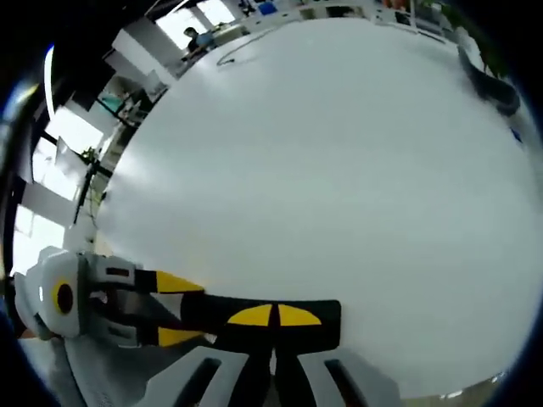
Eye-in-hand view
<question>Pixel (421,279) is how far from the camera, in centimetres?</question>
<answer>Roughly 9.9 centimetres from the viewpoint.</answer>
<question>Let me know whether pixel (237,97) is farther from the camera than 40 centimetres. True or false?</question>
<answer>False.</answer>
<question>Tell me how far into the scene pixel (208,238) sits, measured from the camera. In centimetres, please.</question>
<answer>18.7 centimetres or so.</answer>
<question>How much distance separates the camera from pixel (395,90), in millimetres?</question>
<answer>About 156 millimetres.</answer>
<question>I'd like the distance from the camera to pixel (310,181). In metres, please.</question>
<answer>Approximately 0.162 metres.</answer>
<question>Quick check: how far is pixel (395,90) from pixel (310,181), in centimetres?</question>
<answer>Around 19.9 centimetres.</answer>
